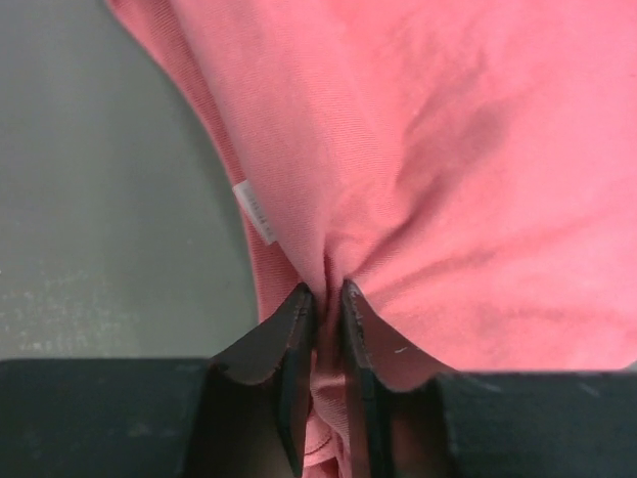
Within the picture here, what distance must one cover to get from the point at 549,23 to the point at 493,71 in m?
0.032

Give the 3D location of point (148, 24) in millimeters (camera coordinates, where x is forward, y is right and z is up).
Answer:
(136, -58, 73)

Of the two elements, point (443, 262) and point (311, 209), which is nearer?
point (311, 209)

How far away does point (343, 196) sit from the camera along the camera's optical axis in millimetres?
130

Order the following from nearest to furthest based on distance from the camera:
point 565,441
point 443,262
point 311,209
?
point 565,441, point 311,209, point 443,262

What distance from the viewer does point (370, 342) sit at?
0.291 feet

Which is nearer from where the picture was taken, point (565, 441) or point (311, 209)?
point (565, 441)

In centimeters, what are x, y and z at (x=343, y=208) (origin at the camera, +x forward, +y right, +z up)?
(13.1, 0.8, 1.0)

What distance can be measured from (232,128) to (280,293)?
0.061 meters

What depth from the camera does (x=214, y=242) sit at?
0.519 feet

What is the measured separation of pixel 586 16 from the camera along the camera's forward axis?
155mm

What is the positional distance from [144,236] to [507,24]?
15.8cm

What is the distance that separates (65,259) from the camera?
0.145 m

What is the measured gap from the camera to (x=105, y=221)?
148 mm

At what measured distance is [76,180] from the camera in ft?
0.475

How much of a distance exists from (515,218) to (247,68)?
0.364 ft

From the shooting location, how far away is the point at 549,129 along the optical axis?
152mm

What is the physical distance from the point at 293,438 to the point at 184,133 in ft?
0.393

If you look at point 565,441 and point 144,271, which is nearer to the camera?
point 565,441

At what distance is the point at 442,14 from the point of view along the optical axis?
14.2 centimetres

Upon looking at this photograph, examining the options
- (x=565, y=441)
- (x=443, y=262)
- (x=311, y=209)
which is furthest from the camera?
(x=443, y=262)

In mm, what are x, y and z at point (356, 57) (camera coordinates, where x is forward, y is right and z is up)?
(134, 13, 61)

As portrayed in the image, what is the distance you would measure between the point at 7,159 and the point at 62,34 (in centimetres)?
4.8
